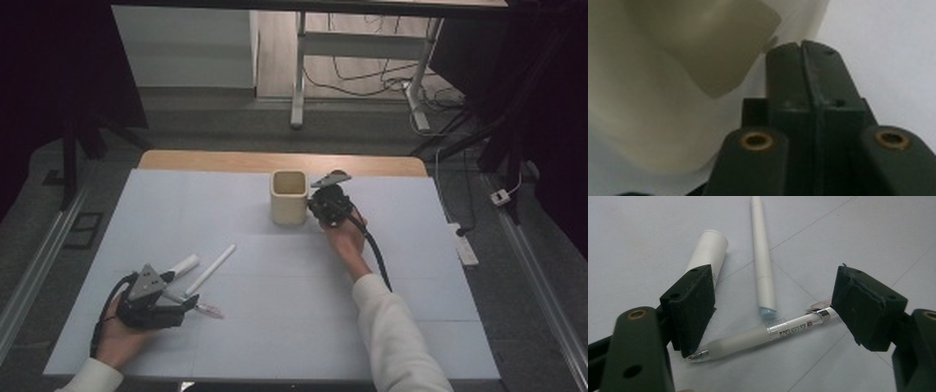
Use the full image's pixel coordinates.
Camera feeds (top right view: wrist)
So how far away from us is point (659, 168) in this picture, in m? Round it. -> It's 0.11 m away.
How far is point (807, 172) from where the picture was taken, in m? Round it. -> That's 0.08 m.
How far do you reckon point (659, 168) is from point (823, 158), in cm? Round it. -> It comes to 5 cm.
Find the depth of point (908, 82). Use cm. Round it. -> 15 cm.
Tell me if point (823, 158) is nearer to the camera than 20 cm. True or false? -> True.
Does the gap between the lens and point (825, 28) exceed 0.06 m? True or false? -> True.
